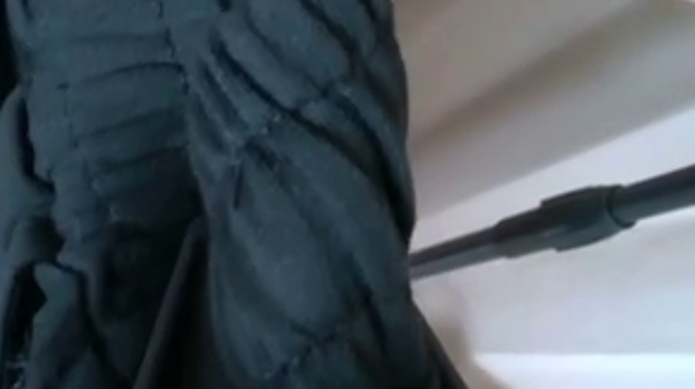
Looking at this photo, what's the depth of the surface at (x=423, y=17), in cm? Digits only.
89.5
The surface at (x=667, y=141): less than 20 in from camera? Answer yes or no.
No
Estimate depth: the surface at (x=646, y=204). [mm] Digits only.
420
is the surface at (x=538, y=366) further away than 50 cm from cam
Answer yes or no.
Yes
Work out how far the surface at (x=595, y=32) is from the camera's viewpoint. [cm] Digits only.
79.2
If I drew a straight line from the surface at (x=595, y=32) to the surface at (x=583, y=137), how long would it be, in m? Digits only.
0.102
